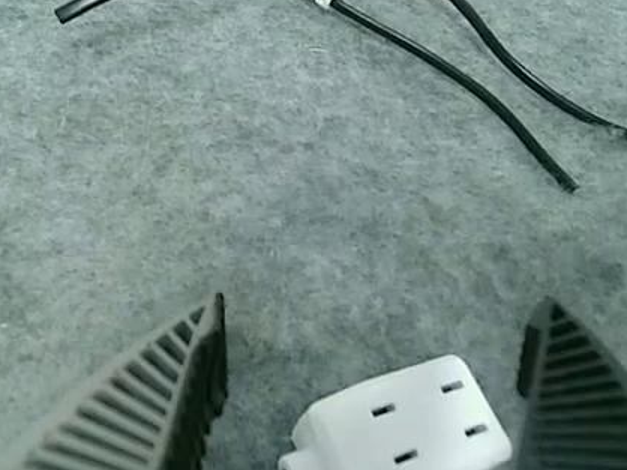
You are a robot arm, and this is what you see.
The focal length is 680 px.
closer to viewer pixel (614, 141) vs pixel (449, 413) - Pixel (449, 413).
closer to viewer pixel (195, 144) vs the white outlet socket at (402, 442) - The white outlet socket at (402, 442).
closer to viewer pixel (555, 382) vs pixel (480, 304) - Pixel (555, 382).
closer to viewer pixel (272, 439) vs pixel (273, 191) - Pixel (272, 439).
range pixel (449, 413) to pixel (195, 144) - 12 centimetres.
